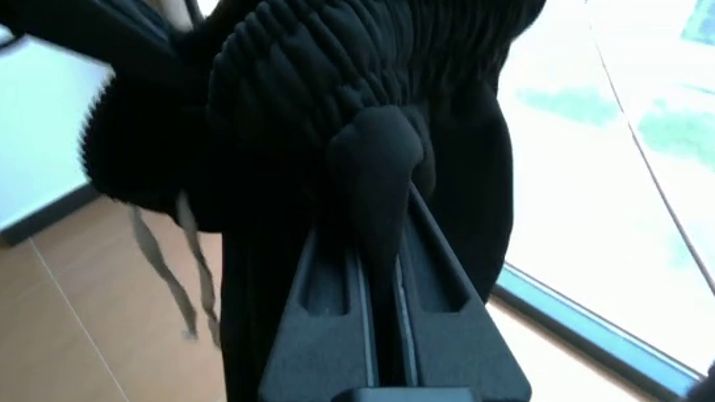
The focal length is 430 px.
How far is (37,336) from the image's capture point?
1244mm

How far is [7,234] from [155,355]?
903mm

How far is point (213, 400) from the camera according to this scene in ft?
3.628

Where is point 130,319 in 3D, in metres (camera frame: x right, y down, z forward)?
(-0.713, 0.375, 1.286)

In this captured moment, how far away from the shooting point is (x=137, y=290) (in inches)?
53.53

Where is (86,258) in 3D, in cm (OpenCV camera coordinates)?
(-98.1, 20.7, 146.6)

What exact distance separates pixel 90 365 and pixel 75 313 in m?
0.215

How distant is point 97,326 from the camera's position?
1.273 meters

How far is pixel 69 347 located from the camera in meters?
1.220

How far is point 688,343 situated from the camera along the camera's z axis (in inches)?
44.38

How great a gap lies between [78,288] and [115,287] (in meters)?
0.131

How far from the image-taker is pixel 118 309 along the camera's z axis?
1313 millimetres

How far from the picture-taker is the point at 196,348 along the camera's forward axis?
47.88 inches

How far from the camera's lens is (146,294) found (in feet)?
4.432

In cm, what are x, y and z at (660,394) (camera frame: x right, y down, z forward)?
(76.5, 49.1, 110.3)
